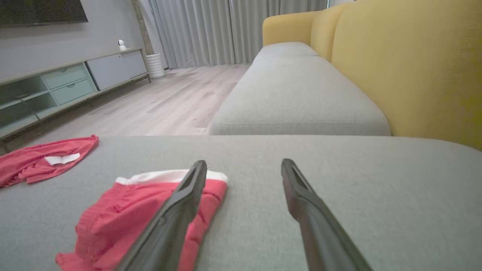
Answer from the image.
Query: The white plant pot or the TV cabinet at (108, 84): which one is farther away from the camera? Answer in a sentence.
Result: It's the white plant pot.
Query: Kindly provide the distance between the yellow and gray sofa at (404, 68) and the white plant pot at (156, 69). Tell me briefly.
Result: Close to 337.1 centimetres.
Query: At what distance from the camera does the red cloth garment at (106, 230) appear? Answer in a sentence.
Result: Its depth is about 17.7 centimetres.
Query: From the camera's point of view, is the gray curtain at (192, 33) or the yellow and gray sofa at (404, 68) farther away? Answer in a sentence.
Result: The gray curtain lies farther out.
